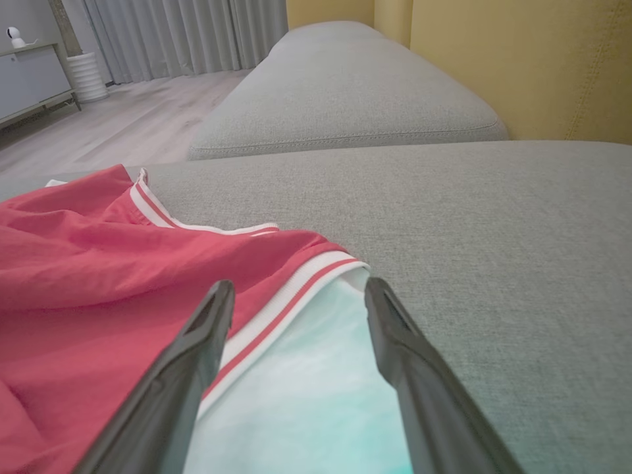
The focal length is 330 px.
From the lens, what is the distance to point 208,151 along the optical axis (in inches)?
21.90

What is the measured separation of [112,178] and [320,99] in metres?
0.430

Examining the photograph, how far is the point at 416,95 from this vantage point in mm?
591

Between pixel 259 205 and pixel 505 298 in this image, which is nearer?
pixel 505 298

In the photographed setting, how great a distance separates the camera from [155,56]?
3272 mm

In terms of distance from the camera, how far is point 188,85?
2.857m

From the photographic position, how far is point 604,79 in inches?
16.99

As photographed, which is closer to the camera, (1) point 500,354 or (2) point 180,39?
(1) point 500,354

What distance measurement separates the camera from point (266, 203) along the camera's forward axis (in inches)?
10.15

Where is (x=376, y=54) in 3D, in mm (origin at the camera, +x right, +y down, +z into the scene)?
(164, -504, 948)

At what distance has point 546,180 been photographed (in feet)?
0.908

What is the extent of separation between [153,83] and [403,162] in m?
3.552

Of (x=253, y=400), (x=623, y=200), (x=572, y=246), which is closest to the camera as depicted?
(x=253, y=400)

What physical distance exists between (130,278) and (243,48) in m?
3.620

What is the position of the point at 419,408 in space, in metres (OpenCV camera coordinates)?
(0.021, 0.035, 0.064)

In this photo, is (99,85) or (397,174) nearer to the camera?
(397,174)

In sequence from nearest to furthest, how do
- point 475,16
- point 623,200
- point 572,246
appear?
point 572,246
point 623,200
point 475,16

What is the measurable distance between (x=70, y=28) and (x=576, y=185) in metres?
3.584

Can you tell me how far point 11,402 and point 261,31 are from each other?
3639mm

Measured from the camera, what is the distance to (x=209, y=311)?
0.090m

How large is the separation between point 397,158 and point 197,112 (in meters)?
2.079

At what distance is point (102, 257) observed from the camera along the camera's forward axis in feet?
0.574

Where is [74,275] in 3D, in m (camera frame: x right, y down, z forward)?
(-0.122, 0.019, 0.155)
